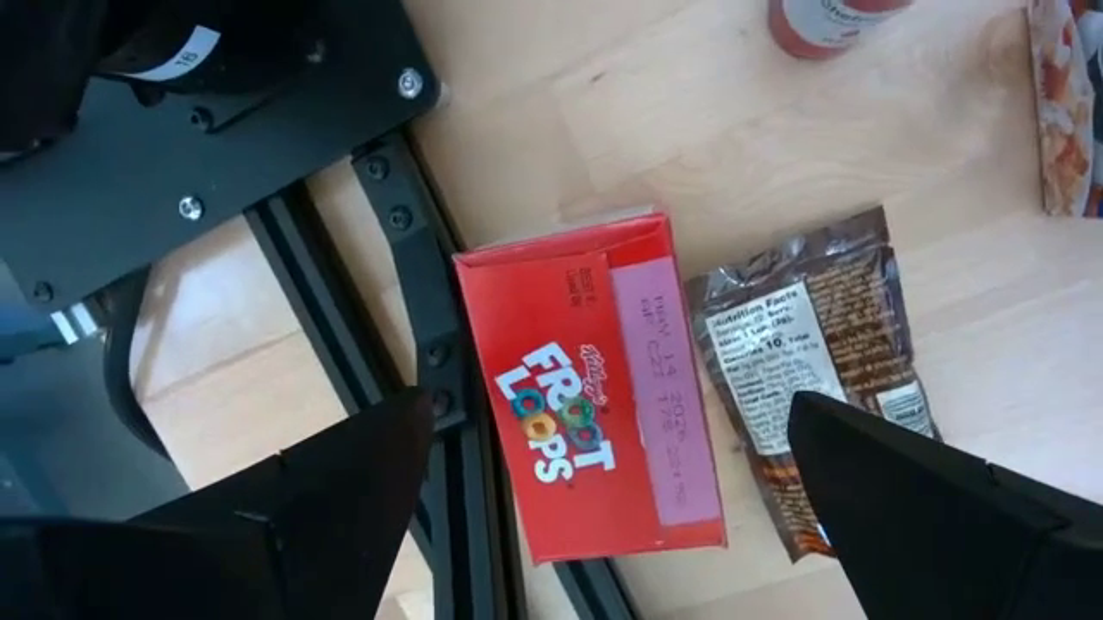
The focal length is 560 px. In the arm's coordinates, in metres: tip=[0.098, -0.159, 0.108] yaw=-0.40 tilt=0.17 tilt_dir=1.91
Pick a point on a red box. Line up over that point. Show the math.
Red box: pixel (573, 293)
Going straight down, the gripper lands at: (608, 410)
Gap right in the picture ≈ -0.007 m
Gap up in the picture ≈ 0.023 m
Picture right, in the arm's axes = (cos(yaw), sin(yaw)) = (cos(-0.40), sin(-0.40)) = (0.921, -0.389)
Picture up, in the arm's axes = (-sin(yaw), cos(yaw)) = (0.389, 0.921)
Move = gap right · picture right + gap up · picture up = -0.007 · (0.921, -0.389) + 0.023 · (0.389, 0.921) = (0.002, 0.024) m
Target = tip + move = (0.098, -0.159) + (0.002, 0.024) = (0.100, -0.135) m
Length of the move = √(0.002² + 0.024²) = 0.024 m
Lined up to begin with (within 0.02 m)? 0.024 ≥ 0.02, so no
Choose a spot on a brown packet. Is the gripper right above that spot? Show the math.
Brown packet: pixel (798, 309)
Going straight down, the gripper lands at: (608, 410)
Gap right in the picture ≈ 0.071 m
Gap up in the picture ≈ -0.003 m
Picture right, in the arm's axes = (cos(yaw), sin(yaw)) = (cos(-0.40), sin(-0.40)) = (0.921, -0.389)
Picture up, in the arm's axes = (-sin(yaw), cos(yaw)) = (0.389, 0.921)
Move = gap right · picture right + gap up · picture up = 0.071 · (0.921, -0.389) + (-0.003) · (0.389, 0.921) = (0.064, -0.030) m
Target = tip + move = (0.098, -0.159) + (0.064, -0.030) = (0.162, -0.189) m
Length of the move = √(0.064² + (-0.030)²) = 0.071 m
Lined up (within 0.02 m)? 0.071 ≥ 0.02, so no
